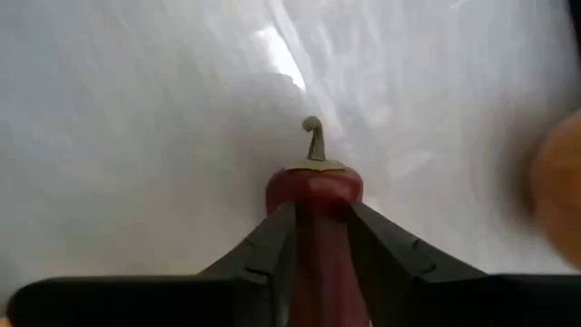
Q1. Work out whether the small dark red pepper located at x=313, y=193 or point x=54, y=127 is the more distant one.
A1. Point x=54, y=127

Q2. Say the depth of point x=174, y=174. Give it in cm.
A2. 13.4 centimetres

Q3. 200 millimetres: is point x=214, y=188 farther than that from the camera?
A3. No

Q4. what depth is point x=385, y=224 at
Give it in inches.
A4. 3.3 inches

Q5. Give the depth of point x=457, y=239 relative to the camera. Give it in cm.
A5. 15.5 centimetres

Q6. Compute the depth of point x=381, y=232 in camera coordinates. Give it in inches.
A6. 3.0 inches

